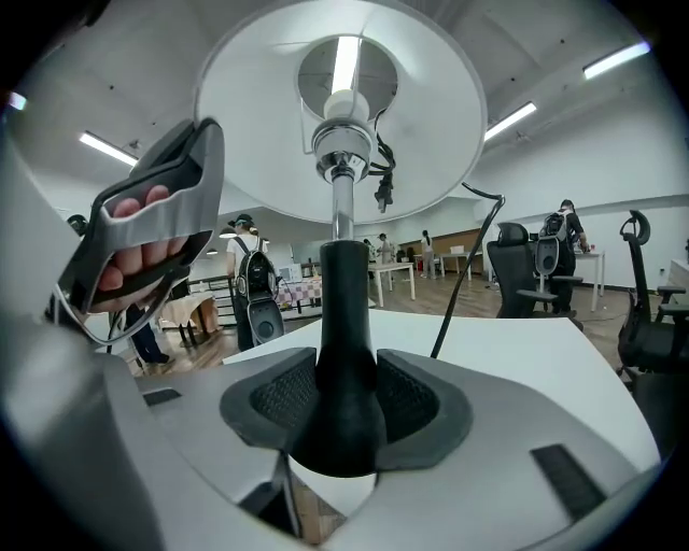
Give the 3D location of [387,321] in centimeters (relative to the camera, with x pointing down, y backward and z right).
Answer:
(19.6, -62.1, 16.3)

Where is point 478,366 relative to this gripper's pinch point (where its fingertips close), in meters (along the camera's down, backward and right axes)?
(0.159, -0.169, 0.305)

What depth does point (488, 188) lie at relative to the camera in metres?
3.08

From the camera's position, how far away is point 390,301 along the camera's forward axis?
10.539 ft

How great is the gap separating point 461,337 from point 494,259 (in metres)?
0.88

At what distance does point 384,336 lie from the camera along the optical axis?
50.9 cm

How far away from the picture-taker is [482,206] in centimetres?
337.1

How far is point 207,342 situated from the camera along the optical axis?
2047 mm

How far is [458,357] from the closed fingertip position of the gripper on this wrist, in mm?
390

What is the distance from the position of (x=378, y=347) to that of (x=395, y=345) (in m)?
0.05

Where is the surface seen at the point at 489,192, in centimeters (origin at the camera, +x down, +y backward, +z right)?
(-202.2, -308.4, 362.0)

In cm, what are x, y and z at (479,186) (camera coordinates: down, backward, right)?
(-224.5, -328.5, 351.1)

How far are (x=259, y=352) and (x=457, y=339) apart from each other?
0.61m

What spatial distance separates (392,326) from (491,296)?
320.5cm

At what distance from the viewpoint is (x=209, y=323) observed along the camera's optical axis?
240.5 centimetres

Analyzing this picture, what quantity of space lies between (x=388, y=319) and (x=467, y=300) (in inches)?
109.88

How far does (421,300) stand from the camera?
2.97m

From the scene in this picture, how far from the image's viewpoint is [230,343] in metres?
2.06

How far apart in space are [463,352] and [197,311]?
11.729 ft

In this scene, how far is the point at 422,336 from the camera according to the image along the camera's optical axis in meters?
0.46
